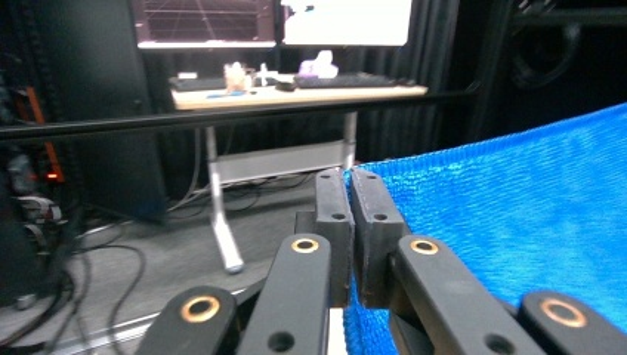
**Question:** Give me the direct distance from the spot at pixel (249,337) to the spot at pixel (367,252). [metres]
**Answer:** ~0.04 m.

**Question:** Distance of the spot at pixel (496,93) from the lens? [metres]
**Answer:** ~1.32 m.

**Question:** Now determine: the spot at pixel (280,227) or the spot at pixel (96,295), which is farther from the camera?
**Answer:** The spot at pixel (280,227).

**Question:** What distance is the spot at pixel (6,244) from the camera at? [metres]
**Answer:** ~1.05 m.

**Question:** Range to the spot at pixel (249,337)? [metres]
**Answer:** ~0.05 m.

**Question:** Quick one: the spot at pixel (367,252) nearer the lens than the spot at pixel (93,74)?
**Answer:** Yep.

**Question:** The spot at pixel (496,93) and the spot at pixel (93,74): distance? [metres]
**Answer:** ~1.63 m.

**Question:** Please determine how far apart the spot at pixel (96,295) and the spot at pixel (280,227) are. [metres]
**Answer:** ~0.83 m.

